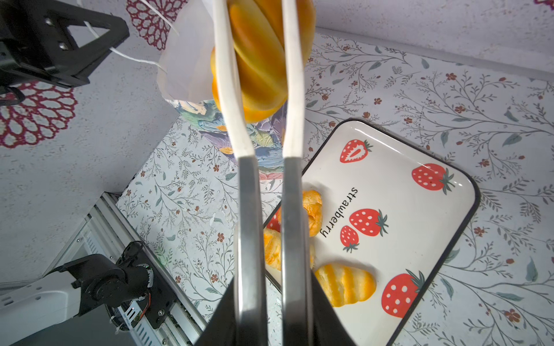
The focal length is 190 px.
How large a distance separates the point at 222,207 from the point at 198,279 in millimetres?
152

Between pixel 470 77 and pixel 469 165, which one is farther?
pixel 470 77

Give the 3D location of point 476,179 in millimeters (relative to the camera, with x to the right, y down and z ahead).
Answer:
(349, 17, 334)

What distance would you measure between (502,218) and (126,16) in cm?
86.0

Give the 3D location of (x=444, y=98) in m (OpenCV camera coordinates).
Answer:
(0.345, -0.133, 0.393)

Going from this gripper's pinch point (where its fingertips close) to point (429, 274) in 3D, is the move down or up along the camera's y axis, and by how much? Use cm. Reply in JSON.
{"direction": "down", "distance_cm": 10.4}

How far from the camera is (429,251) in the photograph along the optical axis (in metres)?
0.318

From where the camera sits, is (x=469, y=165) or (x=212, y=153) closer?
(x=469, y=165)

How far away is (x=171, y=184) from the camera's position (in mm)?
532

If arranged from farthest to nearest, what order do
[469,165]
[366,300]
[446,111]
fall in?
[446,111] → [469,165] → [366,300]

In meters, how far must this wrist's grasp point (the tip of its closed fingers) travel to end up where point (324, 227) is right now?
0.305

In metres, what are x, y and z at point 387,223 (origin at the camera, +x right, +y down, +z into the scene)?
(0.204, 0.092, 0.350)

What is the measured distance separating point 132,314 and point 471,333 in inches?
24.97

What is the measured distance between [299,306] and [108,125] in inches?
27.01

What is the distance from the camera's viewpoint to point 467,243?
1.019 feet

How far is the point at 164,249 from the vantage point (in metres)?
0.471

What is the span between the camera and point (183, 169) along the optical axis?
536mm

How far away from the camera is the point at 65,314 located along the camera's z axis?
299 millimetres

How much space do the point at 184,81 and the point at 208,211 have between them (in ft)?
0.939

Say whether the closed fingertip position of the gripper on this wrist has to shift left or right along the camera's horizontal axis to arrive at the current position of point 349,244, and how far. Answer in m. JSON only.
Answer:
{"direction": "right", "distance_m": 0.139}

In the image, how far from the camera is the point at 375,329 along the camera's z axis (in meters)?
0.306

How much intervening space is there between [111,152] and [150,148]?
10.7cm

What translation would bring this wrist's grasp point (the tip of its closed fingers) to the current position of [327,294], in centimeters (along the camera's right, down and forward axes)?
(8.6, 14.0, 21.6)

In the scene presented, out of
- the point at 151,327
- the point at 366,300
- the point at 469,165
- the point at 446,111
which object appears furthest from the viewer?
the point at 151,327

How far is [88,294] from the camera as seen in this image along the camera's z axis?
0.323 metres

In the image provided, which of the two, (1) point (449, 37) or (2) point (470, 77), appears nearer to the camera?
(2) point (470, 77)

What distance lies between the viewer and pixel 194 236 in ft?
1.506
